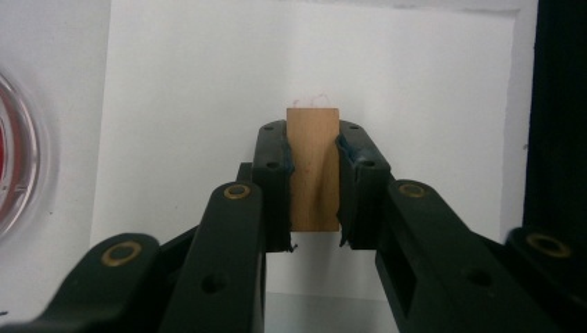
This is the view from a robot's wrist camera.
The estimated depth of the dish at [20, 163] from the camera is 10.3 centimeters.
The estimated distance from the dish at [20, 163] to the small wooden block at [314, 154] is 10.1 centimeters.
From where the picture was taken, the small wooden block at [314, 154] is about 9.5 centimeters away.
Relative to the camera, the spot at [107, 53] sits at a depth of 10.9 centimeters.
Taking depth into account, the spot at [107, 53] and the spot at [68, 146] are 3.7 centimeters apart.
